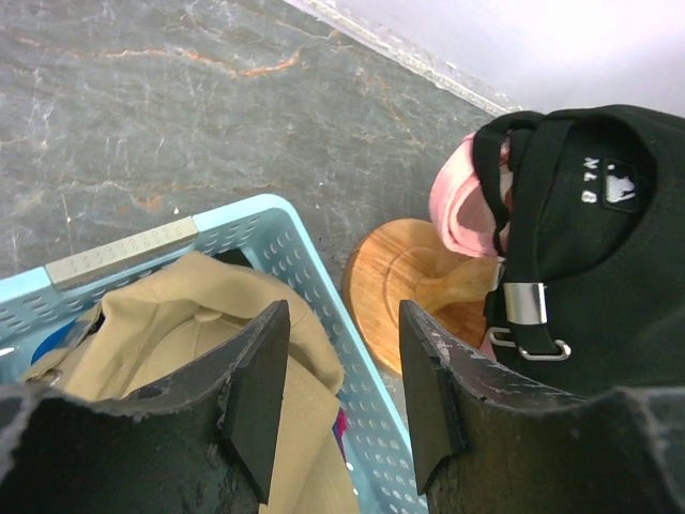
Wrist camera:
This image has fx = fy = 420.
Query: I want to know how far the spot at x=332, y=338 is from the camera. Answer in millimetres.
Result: 297 millimeters
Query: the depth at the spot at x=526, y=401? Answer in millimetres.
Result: 64 millimeters
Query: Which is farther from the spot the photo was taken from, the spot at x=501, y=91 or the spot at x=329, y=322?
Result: the spot at x=501, y=91
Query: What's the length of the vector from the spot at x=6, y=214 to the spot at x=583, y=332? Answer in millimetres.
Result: 360 millimeters
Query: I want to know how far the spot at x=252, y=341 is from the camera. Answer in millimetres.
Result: 103 millimeters
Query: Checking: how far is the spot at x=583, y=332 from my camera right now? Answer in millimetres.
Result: 198 millimeters
